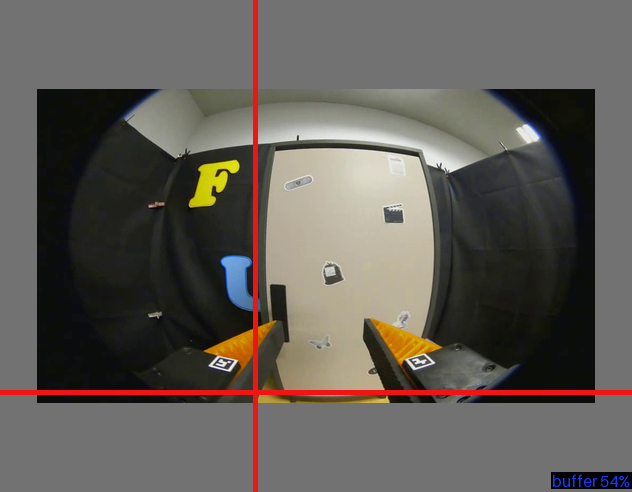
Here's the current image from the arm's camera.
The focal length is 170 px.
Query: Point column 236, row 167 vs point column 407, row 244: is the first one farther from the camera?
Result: Yes
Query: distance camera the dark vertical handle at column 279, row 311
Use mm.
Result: 326mm
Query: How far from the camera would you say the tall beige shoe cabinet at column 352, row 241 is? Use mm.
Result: 326mm
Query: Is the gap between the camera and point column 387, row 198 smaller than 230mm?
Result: No
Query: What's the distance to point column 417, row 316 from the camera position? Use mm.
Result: 313mm
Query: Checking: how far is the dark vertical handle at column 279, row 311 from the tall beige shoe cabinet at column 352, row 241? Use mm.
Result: 217mm
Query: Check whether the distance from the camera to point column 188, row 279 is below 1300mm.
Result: Yes
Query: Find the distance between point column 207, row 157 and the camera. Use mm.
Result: 726mm
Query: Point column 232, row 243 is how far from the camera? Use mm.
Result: 731mm
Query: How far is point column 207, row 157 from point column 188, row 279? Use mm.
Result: 760mm
